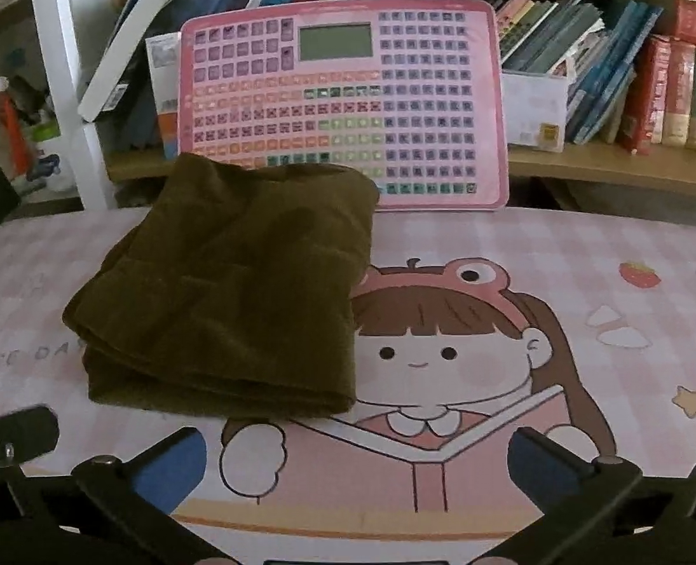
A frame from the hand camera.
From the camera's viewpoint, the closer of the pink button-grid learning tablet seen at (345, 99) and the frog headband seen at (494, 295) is the frog headband.
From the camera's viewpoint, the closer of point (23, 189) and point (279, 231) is point (279, 231).
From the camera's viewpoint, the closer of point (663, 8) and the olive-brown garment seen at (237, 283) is the olive-brown garment seen at (237, 283).
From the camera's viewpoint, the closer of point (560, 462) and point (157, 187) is point (560, 462).
